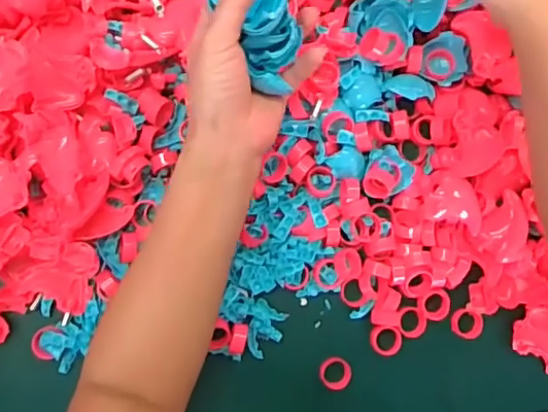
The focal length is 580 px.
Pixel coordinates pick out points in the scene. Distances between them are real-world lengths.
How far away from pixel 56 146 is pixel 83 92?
0.048 m

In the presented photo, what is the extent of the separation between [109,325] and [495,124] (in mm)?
370

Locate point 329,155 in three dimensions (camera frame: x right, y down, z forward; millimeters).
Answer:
(48, -44, 499)

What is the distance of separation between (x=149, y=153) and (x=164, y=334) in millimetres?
155

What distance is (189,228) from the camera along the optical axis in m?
0.390

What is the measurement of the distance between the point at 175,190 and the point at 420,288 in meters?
0.246

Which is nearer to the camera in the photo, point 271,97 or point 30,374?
point 271,97

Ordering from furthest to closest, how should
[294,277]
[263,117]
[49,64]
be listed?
[294,277] → [49,64] → [263,117]

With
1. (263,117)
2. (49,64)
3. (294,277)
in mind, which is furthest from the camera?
(294,277)

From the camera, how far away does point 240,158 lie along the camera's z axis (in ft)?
1.261

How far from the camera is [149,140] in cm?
47.6

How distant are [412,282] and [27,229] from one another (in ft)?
1.084

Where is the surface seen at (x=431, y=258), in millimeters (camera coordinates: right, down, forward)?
(139, 46, 513)

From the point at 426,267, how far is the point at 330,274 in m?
0.085

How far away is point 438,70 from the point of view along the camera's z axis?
1.692 feet

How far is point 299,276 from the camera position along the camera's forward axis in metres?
0.503

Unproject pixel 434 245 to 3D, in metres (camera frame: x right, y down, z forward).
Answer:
(0.142, 0.035, 0.514)

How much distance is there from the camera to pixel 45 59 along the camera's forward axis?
446 mm

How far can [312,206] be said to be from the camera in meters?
0.494

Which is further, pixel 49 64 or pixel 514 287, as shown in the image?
pixel 514 287

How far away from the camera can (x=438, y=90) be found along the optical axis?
1.719 ft

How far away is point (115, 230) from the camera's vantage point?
472 millimetres
